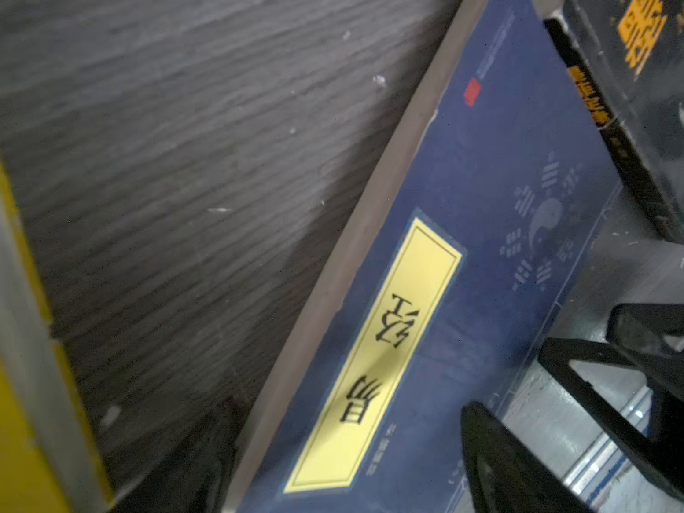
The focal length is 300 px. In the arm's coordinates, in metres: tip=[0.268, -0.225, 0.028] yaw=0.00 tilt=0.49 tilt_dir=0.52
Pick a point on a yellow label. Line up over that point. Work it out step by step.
Yellow label: pixel (424, 266)
Spot straight below the gripper: (338, 413)
Offset right in the image: about 0.033 m
Offset up in the image: about 0.043 m
Image right, in the arm's axes = (cos(yaw), sin(yaw)) = (cos(0.00), sin(0.00)) = (1.000, 0.000)
Image up, in the arm's axes = (-sin(yaw), cos(yaw)) = (0.000, 1.000)
Move = offset right * image right + offset up * image up = 0.033 * (1.000, 0.000) + 0.043 * (0.000, 1.000) = (0.033, 0.043) m
Goal = tip + move = (0.268, -0.225) + (0.033, 0.043) = (0.301, -0.182) m
Length of the move = sqrt(0.033^2 + 0.043^2) = 0.054 m
Already lined up (within 0.02 m)? 0.054 >= 0.02, so no
